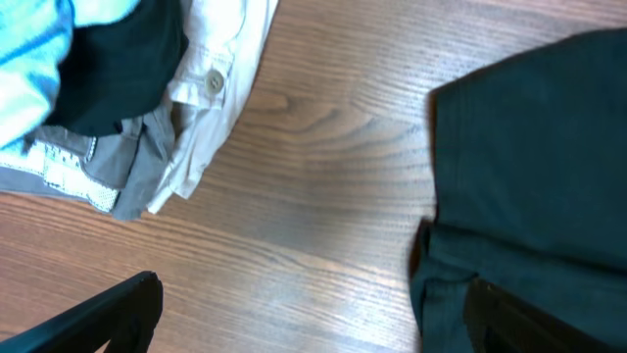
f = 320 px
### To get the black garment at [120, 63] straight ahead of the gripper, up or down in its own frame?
up

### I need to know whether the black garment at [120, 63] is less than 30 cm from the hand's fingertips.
yep

